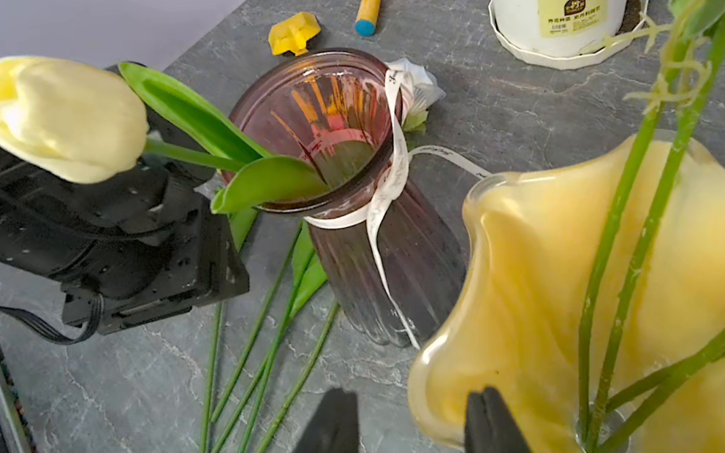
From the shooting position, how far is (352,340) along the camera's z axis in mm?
427

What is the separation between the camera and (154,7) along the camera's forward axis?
67.2 centimetres

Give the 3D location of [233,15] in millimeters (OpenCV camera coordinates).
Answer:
(-183, -284, 686)

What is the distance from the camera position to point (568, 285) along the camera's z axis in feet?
0.71

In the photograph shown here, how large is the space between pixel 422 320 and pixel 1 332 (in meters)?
0.45

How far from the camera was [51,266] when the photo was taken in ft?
0.83

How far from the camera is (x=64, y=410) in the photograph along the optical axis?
19.21 inches

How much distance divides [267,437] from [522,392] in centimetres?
24.8

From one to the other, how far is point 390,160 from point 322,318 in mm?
242

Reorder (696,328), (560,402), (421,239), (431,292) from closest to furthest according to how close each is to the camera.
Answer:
(696,328)
(560,402)
(421,239)
(431,292)

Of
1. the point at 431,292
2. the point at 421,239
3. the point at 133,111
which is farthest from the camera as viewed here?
the point at 431,292

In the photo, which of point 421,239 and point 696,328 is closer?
point 696,328

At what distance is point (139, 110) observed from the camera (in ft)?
0.55

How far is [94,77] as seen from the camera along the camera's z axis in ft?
0.52

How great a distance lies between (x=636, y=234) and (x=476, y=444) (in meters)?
0.15

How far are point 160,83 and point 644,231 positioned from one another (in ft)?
0.70

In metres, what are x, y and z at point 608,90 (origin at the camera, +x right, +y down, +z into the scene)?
(0.240, -0.123, 0.446)

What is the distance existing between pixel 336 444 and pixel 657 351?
0.21 meters

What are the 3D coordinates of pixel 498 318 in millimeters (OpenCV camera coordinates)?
(52, 31, 189)

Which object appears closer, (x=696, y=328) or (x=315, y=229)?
(x=696, y=328)

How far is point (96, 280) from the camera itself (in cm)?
27.5

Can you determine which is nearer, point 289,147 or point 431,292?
point 289,147

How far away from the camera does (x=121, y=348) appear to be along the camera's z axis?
19.58 inches
